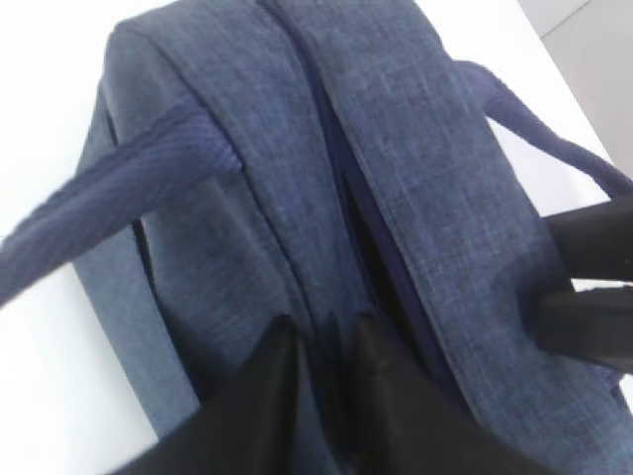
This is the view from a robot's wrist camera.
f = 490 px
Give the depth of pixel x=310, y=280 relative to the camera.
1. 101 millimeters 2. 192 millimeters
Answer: 1
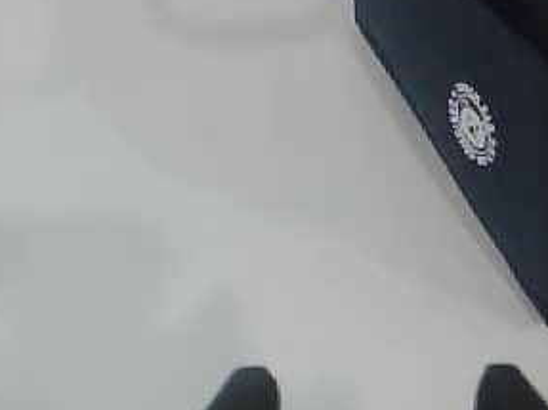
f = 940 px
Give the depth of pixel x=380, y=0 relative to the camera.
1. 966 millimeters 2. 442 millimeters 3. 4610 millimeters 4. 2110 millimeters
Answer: 2
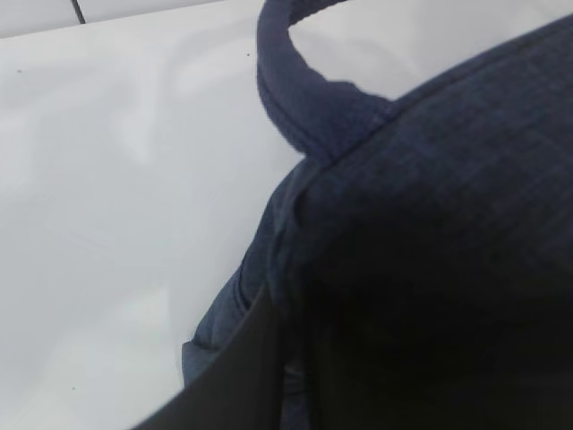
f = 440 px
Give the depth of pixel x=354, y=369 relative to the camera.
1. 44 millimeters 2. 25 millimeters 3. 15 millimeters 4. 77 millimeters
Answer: 4
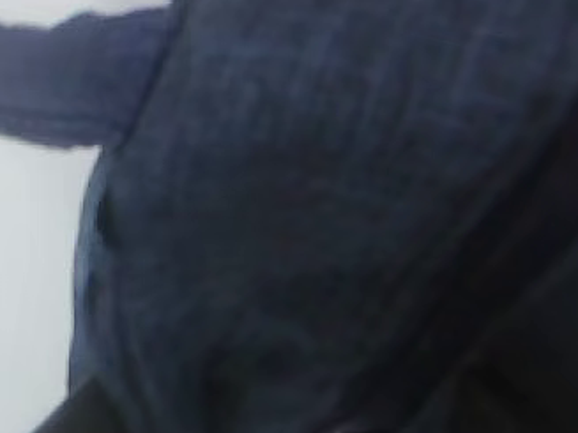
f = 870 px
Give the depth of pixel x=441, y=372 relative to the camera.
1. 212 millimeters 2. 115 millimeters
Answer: 2
